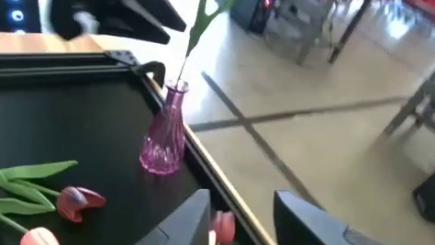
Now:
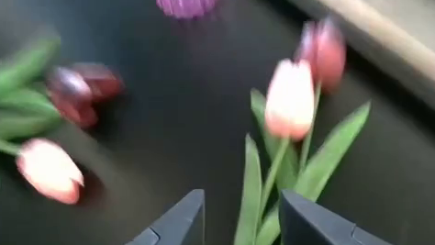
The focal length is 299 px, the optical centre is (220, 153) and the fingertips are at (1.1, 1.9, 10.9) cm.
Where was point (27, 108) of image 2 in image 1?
[33, 196]
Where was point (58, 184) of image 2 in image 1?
out of view
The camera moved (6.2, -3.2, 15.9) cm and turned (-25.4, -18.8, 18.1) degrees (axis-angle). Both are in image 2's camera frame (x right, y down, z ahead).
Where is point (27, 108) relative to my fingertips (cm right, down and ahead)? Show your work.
In image 1: (33, 196)
Lens distortion: small
With the camera's turn undone = (33, 196) rotated by (25.4, 18.8, -18.1) degrees = (149, 100)
Shift in x = 149 - 27 = 122 px
Pixels from centre = 149 - 220 = -71 px
Depth = (focal length × move right - pixels from centre × move ahead) / shift = (299 × 6.2 - (-71) × 15.9) / 122 = (1853.8 - (-1128.9)) / 122 = 2982.7 / 122 = 24.4 cm
Right of the camera ≈ -16.0 cm
Down from the camera ≈ -3.7 cm
From the fingertips = (right, down, depth) - fingertips = (-16.0, -3.7, 24.4) - (1.1, 1.9, 10.9) = (-17.1, -5.6, 13.5) cm
If I closed now, would that point be between the fingertips? no
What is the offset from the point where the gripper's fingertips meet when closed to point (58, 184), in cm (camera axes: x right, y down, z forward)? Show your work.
In image 1: out of view, so can't triangulate
Depth by eye ≈ 20.5 cm
Right of the camera = (x - centre x) × depth / focal length = (58 - 220) × 20.5 / 299 = -11.1 cm
Down from the camera = (y - centre y) × depth / focal length = (184 - 153) × 20.5 / 299 = 2.1 cm
From the fingertips = (right, down, depth) - fingertips = (-11.1, 2.1, 20.5) - (1.1, 1.9, 10.9) = (-12.2, 0.2, 9.6) cm
If I closed now, would that point be between the fingertips? no
